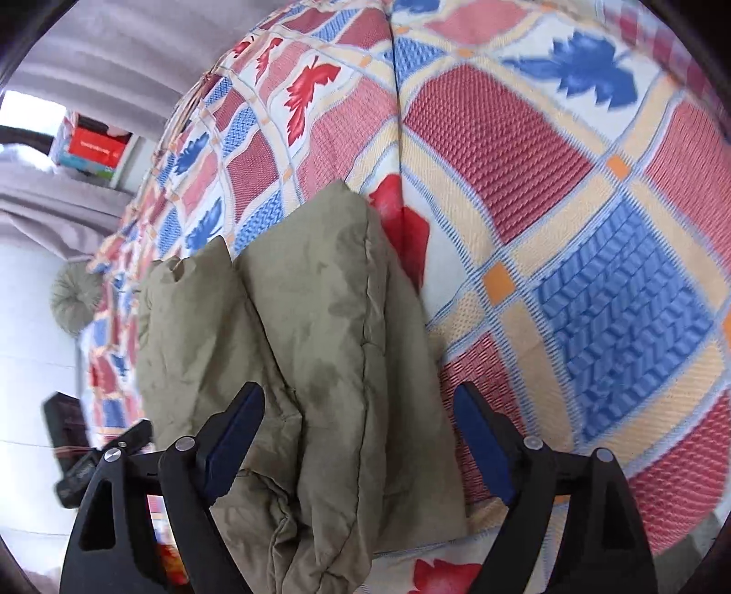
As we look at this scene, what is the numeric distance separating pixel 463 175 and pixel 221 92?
0.728 m

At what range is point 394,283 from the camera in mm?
157

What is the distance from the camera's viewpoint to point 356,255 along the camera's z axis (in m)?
0.138

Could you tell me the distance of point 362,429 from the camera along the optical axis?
119mm

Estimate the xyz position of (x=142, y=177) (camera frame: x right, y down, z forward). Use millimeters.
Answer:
(-1016, -638, 914)

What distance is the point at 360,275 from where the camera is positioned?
0.135 m

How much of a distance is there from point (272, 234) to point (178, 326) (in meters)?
0.084

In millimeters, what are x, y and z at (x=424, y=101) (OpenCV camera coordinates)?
(53, -170, 175)

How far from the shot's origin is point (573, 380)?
0.110 m

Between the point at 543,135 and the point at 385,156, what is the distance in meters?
0.121

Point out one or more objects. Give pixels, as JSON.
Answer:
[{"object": "red box", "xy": [96, 146]}]

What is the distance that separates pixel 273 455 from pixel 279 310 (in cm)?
8.4

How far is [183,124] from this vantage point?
1.977 feet

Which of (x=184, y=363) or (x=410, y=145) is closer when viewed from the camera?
(x=184, y=363)

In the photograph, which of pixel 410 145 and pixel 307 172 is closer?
pixel 410 145

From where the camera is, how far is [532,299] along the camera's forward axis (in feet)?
0.433

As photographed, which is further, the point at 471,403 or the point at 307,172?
the point at 307,172

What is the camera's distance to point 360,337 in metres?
0.129
